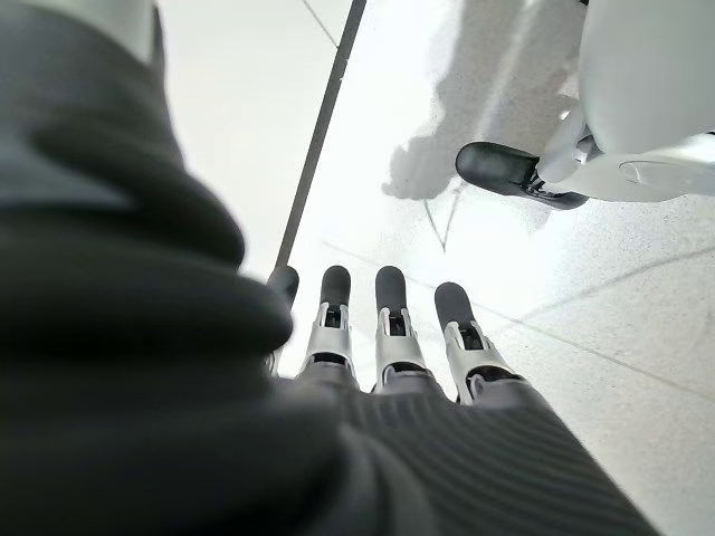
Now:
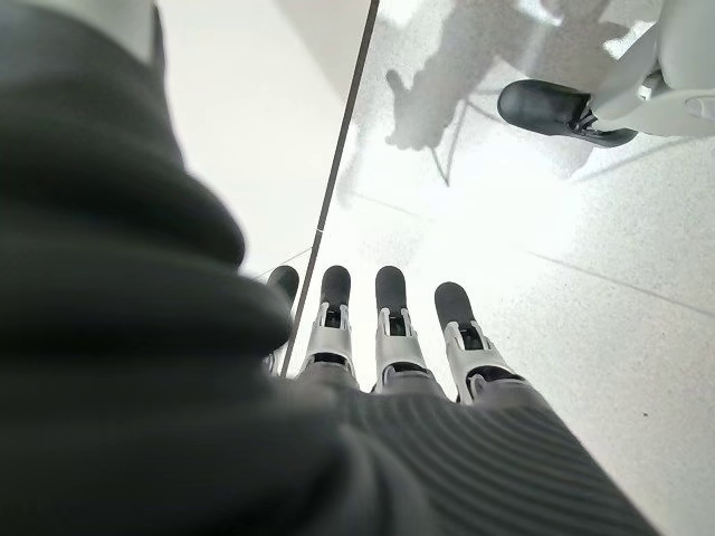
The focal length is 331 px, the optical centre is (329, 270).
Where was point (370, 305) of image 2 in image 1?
hidden
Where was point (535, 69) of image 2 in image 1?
[490, 133]
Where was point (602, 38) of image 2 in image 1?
[553, 108]
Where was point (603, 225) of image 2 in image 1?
[561, 286]
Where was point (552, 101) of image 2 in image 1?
[505, 162]
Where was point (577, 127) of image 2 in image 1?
[529, 189]
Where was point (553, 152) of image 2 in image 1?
[509, 212]
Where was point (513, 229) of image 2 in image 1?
[472, 285]
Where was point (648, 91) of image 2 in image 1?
[583, 154]
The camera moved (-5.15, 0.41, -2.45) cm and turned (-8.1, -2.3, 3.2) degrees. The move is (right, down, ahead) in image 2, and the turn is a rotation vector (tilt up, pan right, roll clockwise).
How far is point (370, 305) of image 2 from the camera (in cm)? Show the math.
In image 1: hidden, so can't triangulate
Depth by eye ≈ 66.9 cm
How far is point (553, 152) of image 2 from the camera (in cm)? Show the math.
In image 1: (509, 212)
Lens distortion: small
With the camera's turn undone = (509, 212) rotated by (8.1, 2.3, -3.2) degrees = (529, 149)
Shift in x = 529 − 553 = -24 px
Pixels from centre = 529 − 329 = 200 px
Depth = (focal length × move right − pixels from centre × move ahead) / shift = (331 × (-5.15) − 200 × (-2.45)) / (-24) = (-1704.65 − (-490)) / (-24) = -1214.65 / (-24) = 50.6 cm
